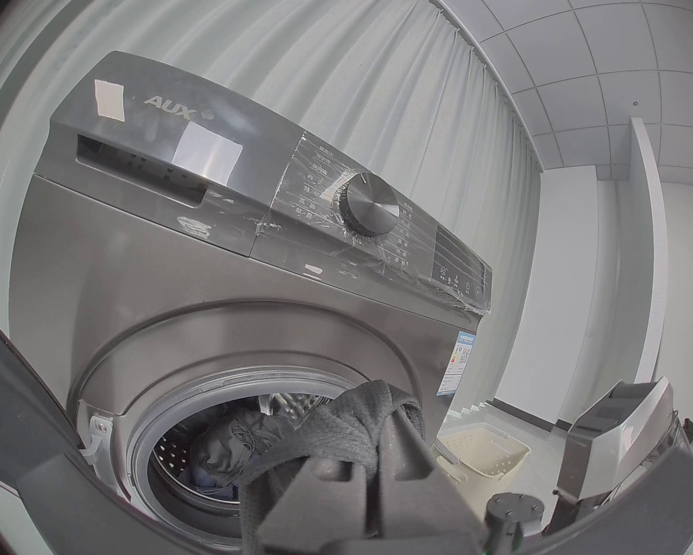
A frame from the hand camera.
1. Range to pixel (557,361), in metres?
approximately 1.568m
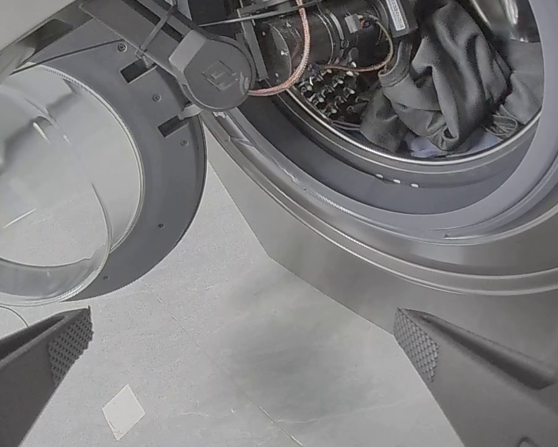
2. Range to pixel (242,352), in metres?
approximately 0.624m
